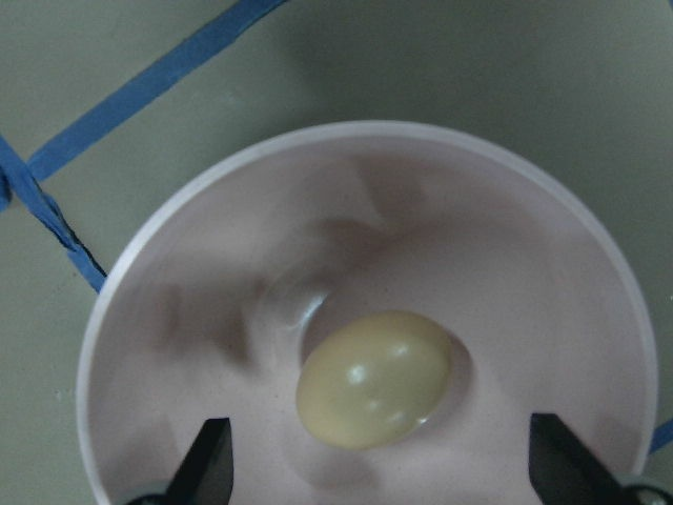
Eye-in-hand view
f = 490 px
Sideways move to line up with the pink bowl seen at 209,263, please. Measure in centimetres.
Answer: 5.2 centimetres to the left or so.
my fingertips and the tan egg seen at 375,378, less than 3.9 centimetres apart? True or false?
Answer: true
